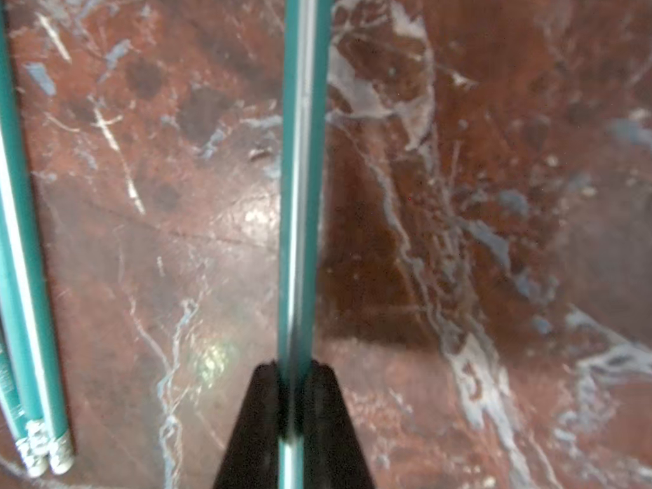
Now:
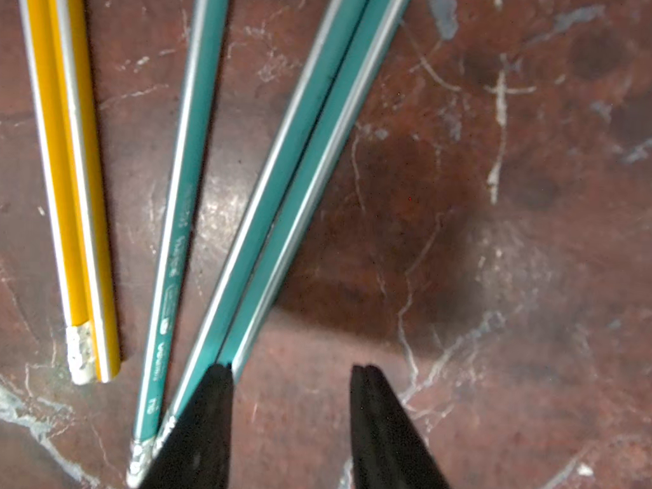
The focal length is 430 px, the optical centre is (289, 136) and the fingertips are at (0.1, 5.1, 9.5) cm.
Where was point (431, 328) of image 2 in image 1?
[157, 321]
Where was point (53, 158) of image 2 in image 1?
out of view
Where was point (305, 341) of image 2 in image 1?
[88, 346]
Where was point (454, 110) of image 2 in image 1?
[83, 147]
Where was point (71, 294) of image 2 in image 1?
out of view
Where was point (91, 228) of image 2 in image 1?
out of view
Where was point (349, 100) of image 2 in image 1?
[1, 162]
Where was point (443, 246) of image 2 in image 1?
[130, 253]
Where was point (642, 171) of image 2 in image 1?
[221, 162]
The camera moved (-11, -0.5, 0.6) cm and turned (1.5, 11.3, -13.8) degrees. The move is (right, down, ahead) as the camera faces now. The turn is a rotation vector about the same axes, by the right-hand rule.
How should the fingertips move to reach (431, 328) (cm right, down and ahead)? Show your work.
Same point in image 1: (157, 321)
Lens distortion: small
Without the rotation = (157, 321) rotated by (-1.5, -11.3, 13.8) degrees = (7, 301)
Disparity in x = 7 - 431 = -424 px
Pixels from centre = 7 - 289 = -282 px
Depth = (focal length * move right - pixels from centre * move ahead) / disparity = (430 * (-11) - (-282) * 0.6) / (-424) = (-4730 - (-169.2)) / (-424) = -4560.8 / (-424) = 10.8 cm
Right of the camera ~ 3.6 cm
Down from the camera ~ 4.5 cm
Offset = (right, down, depth) - fingertips = (3.6, 4.5, 10.8) - (0.1, 5.1, 9.5) = (3.5, -0.6, 1.3) cm
Between the fingers? maybe
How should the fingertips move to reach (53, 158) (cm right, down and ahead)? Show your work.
Same point in image 1: out of view, so can't triangulate
Depth ~ 10.9 cm
Right of the camera = (x - centre x) * depth / focal length = (53 - 289) * 10.9 / 430 = -6.0 cm
Down from the camera = (y - centre y) * depth / focal length = (158 - 136) * 10.9 / 430 = 0.6 cm
Offset = (right, down, depth) - fingertips = (-6.0, 0.6, 10.9) - (0.1, 5.1, 9.5) = (-6.1, -4.5, 1.4) cm
Between the fingers? no
